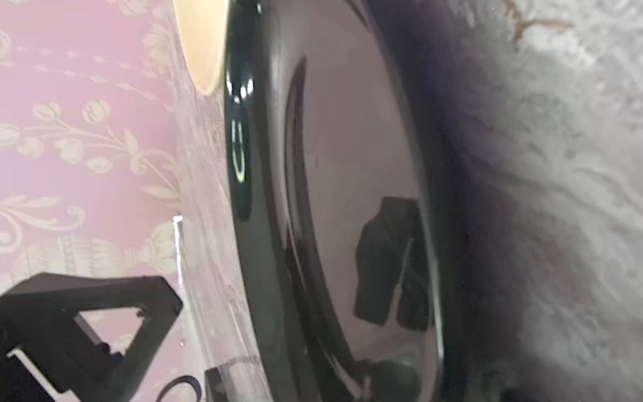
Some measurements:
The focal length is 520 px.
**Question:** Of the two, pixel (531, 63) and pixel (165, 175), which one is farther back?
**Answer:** pixel (165, 175)

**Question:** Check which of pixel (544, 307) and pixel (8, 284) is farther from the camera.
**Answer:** pixel (8, 284)

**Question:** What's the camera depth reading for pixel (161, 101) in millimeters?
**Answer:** 592

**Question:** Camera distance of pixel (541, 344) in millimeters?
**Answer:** 87

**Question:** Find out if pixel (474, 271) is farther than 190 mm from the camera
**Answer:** No

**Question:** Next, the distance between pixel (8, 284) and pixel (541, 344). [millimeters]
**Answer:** 643

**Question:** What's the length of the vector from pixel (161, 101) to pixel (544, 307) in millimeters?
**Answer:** 558

